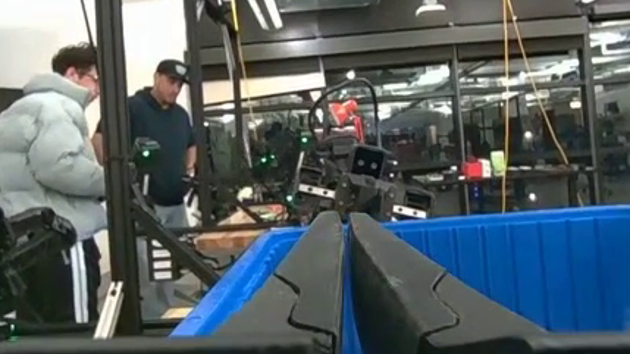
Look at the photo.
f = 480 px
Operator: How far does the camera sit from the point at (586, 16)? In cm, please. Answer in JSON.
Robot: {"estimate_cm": 471.2}
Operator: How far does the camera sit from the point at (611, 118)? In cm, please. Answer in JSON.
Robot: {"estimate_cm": 477.3}
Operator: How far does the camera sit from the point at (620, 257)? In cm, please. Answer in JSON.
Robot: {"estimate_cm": 54.8}
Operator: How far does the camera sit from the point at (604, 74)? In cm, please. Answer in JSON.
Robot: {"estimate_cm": 476.5}
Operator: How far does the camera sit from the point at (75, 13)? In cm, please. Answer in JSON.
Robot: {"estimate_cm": 344.2}
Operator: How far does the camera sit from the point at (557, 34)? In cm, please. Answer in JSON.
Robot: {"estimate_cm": 474.5}
